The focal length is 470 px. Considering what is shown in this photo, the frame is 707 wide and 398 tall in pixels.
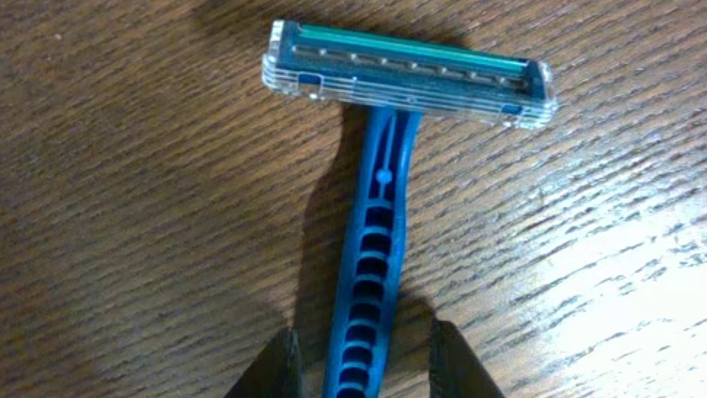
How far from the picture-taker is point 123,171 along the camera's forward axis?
9.1 centimetres

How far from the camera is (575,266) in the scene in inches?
3.91

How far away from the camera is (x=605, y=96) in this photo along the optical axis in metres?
0.092

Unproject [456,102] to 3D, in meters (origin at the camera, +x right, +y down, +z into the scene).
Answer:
(0.016, -0.015, 0.074)

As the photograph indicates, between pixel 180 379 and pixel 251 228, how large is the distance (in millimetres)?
37

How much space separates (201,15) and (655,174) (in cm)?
9.4

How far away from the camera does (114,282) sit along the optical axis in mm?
96

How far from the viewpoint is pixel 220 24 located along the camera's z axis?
0.280ft

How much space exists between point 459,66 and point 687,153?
0.056 metres

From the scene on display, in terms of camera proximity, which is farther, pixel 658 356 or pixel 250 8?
pixel 658 356

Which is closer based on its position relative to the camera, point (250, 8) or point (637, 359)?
point (250, 8)

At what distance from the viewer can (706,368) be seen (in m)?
0.107

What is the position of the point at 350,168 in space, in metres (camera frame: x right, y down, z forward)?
(-0.001, -0.006, 0.092)

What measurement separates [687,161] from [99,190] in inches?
4.61

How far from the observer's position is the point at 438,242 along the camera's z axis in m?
0.097

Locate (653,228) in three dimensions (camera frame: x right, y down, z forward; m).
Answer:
(0.062, 0.006, 0.098)

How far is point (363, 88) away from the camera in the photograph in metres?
0.072

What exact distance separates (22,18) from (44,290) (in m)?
0.053

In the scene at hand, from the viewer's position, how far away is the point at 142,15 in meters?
0.085

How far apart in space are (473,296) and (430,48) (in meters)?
0.052
